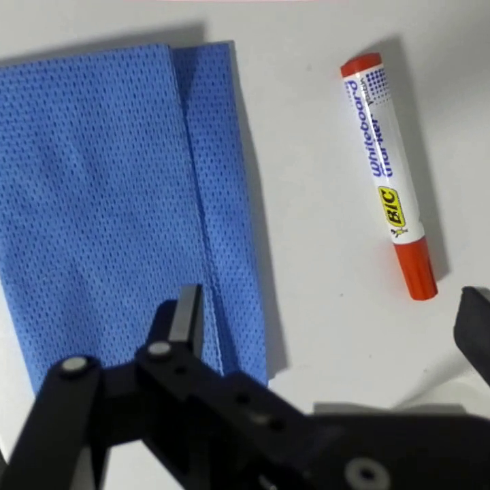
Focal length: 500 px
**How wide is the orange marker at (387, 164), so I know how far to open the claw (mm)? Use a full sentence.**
Measured across, the orange marker at (387, 164) comes to 19 millimeters.

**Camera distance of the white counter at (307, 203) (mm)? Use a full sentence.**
The distance from the camera to the white counter at (307, 203) is 274 millimeters.

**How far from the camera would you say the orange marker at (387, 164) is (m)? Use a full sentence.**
Relative to the camera, the orange marker at (387, 164) sits at a depth of 0.254 meters.

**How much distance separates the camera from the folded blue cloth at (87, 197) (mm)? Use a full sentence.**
Looking through the camera, the folded blue cloth at (87, 197) is about 255 millimeters away.

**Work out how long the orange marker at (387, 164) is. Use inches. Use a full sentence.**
Taking its longest dimension, the orange marker at (387, 164) measures about 5.3 inches.

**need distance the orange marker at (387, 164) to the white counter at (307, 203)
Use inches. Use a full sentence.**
The real-world distance between the orange marker at (387, 164) and the white counter at (307, 203) is approximately 1.8 inches.

